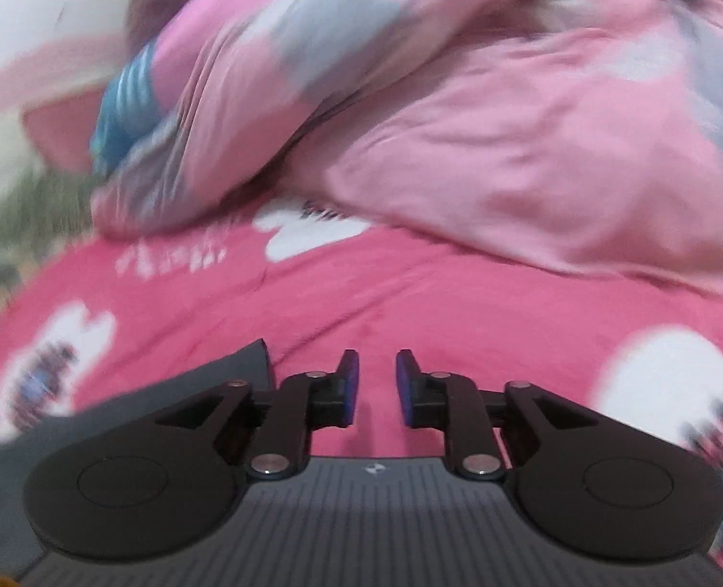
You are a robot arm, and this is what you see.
Input: how far away is point (213, 295) from point (541, 142)
Report lengths in centimetres. Reply in plain English.
Output: Looks like 31.9 cm.
Input: Quick one: depth of point (541, 142)? Report lengths in centimetres. Reply in plain English.
Output: It's 23.6 cm away.
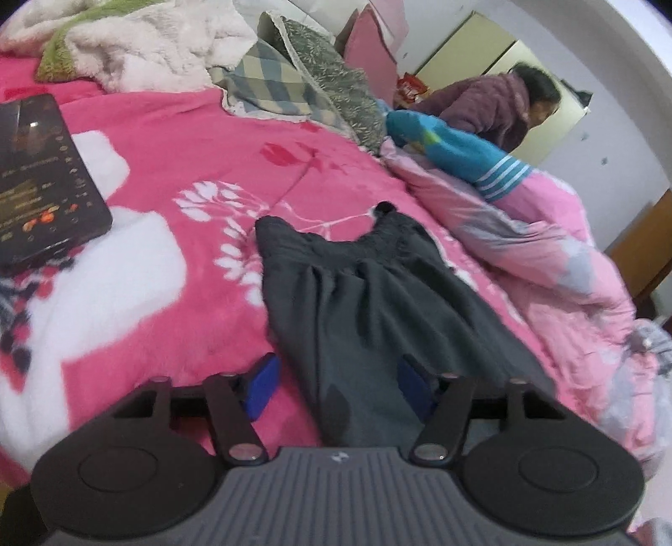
Input: how far away is point (285, 213) from point (461, 95)
Report lengths in centimetres. Reply in plain English.
Output: Looks like 91.2 cm.
Input: Quick one: depth of point (200, 397)? Report lengths in centimetres. Reply in plain English.
Output: It's 8.6 cm away.
